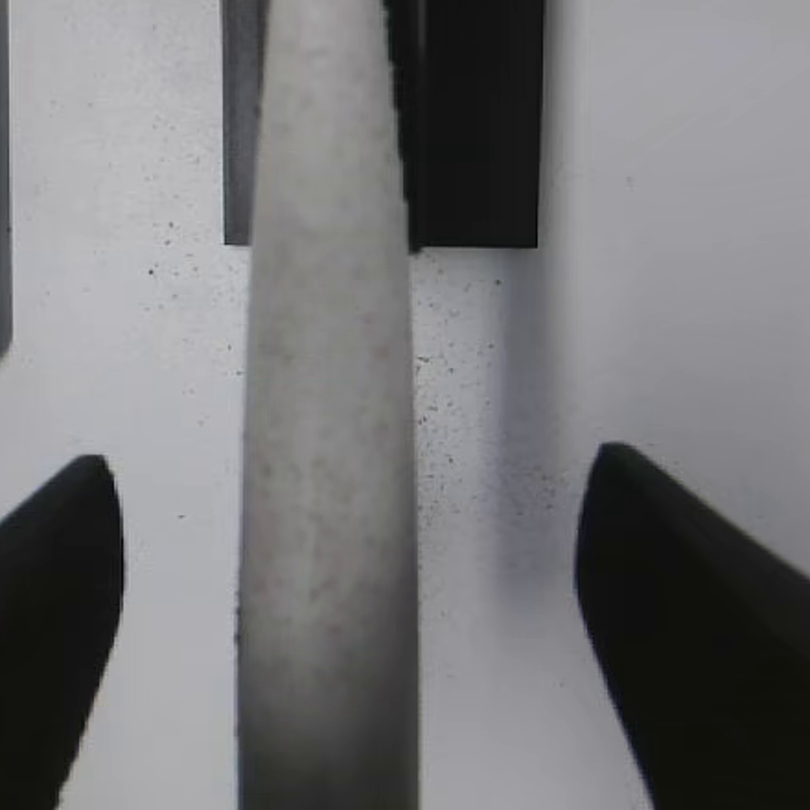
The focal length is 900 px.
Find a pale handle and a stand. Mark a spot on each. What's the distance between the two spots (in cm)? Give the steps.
Pale handle: pixel (324, 479), depth ≈ 9.1 cm
Stand: pixel (479, 91), depth ≈ 21.6 cm
Difference in the image plane ≈ 7.9 cm
Depth difference = 21.6 - 9.1 = 12.5 cm
Distance = sqrt(difference in the image plane^2 + depth difference^2) = sqrt(7.9^2 + 12.5^2) = 14.8 cm
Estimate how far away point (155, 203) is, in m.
0.228
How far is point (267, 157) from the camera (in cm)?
9.5
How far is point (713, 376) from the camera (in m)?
0.225
